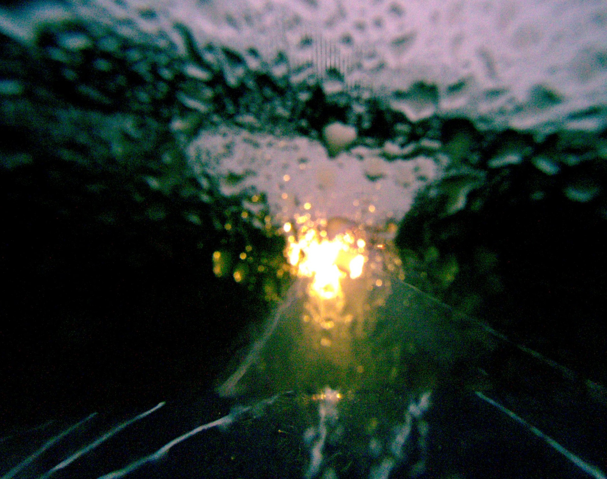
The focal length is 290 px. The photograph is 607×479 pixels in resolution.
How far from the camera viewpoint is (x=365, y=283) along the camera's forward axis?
416 inches

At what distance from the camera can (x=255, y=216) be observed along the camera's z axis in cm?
2617

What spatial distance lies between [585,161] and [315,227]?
634 inches

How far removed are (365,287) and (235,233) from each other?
16818 millimetres

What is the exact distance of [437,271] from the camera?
13383 mm

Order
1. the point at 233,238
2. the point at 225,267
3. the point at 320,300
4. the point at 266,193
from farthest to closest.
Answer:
the point at 266,193, the point at 233,238, the point at 225,267, the point at 320,300

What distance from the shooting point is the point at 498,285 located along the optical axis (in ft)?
28.5

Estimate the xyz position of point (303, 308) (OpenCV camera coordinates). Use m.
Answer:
(0.02, 1.81, 7.42)

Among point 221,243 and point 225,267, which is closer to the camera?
point 225,267

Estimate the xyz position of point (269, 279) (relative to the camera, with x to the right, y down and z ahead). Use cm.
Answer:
(-156, 189, 1356)

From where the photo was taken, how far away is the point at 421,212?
4183cm

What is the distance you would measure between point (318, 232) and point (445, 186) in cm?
3536

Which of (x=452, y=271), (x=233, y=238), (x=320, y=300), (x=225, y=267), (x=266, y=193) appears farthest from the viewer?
(x=266, y=193)

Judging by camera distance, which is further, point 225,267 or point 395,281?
point 225,267

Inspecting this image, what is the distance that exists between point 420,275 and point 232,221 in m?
15.0

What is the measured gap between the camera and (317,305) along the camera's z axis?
7.63 metres

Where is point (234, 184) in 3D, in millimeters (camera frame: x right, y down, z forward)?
(-14469, -11602, 62693)

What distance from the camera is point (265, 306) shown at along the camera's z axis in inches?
320

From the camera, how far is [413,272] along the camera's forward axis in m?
13.2

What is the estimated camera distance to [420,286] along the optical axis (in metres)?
9.34

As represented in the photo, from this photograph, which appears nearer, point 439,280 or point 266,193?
point 439,280

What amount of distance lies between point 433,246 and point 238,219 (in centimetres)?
2379

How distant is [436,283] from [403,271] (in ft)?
13.0
